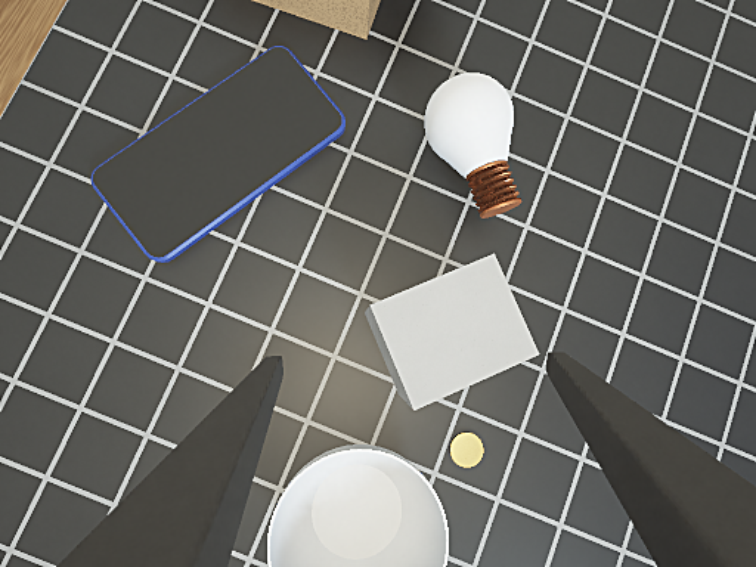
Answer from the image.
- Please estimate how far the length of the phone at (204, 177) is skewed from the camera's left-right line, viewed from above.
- About 39°.
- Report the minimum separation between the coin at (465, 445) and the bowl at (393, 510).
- About 1.1 inches.
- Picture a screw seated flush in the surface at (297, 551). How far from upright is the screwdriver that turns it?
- About 58°.
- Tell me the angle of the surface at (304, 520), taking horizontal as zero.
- About 46°.
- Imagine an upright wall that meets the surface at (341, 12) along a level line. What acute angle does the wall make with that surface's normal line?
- About 90°.
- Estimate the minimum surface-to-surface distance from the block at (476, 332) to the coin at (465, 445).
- About 1.4 inches.
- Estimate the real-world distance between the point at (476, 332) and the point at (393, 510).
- About 4.8 inches.
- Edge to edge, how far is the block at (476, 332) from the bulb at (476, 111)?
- About 1.2 inches.
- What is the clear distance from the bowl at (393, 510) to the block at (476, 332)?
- About 1.0 inches.
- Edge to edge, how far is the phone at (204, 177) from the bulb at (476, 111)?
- About 2.0 inches.
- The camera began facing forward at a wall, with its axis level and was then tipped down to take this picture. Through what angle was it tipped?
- About 82°.
